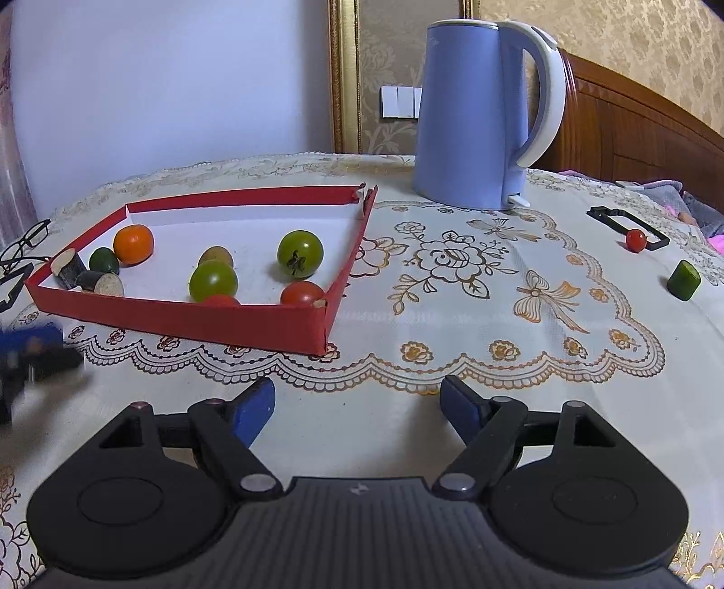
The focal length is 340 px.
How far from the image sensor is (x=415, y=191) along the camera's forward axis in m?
0.415

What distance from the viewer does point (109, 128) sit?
75.6 cm

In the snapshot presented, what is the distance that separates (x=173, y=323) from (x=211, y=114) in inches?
35.06

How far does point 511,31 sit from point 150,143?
1.008 m

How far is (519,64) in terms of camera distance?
0.886 ft

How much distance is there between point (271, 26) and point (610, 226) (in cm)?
93.4

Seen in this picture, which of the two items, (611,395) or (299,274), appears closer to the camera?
(611,395)

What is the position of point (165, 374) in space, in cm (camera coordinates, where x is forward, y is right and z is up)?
(17.1, -11.3, -4.2)

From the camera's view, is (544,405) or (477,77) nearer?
(544,405)

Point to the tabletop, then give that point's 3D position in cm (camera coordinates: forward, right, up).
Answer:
(452, 317), at (20.9, 5.9, -0.9)

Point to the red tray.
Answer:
(180, 319)

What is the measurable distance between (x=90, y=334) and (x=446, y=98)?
0.409 meters

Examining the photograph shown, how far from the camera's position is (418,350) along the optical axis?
0.186 metres

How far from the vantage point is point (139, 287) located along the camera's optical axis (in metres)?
0.244

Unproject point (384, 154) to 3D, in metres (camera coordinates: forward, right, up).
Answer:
(0.851, 0.068, 0.399)

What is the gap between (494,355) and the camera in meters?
0.180

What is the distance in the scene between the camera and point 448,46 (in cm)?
28.4

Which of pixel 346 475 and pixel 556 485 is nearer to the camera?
pixel 556 485

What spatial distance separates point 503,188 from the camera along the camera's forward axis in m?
0.349
